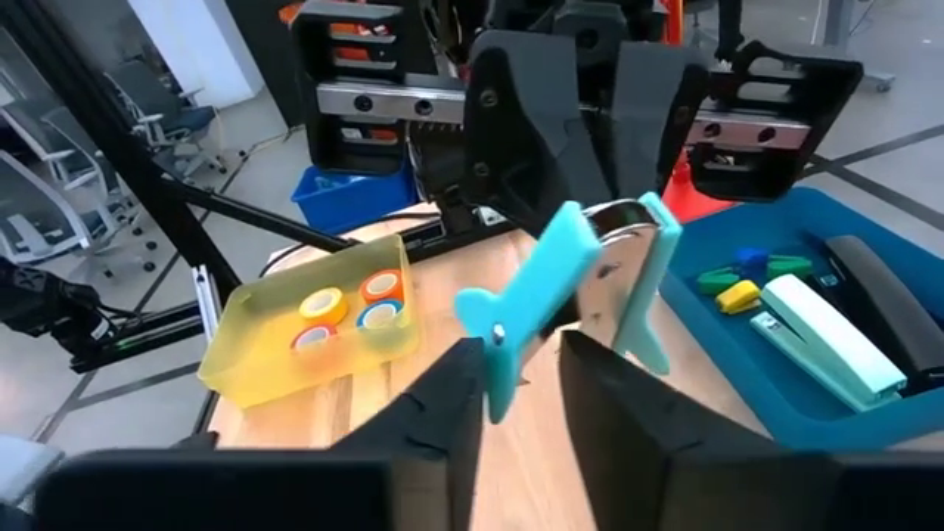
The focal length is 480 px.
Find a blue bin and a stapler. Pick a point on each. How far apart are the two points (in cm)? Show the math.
Blue bin: pixel (738, 387), depth ≈ 40.4 cm
Stapler: pixel (826, 342), depth ≈ 37.3 cm
Offset across the image ≈ 6.8 cm
Depth offset = 40.4 − 37.3 = 3.1 cm
Straight-line distance = √(offset across the image² + depth offset²) = √(6.8² + 3.1²) = 7.5 cm
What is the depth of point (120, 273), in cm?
324.3
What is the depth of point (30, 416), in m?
2.106
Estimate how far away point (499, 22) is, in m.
0.163
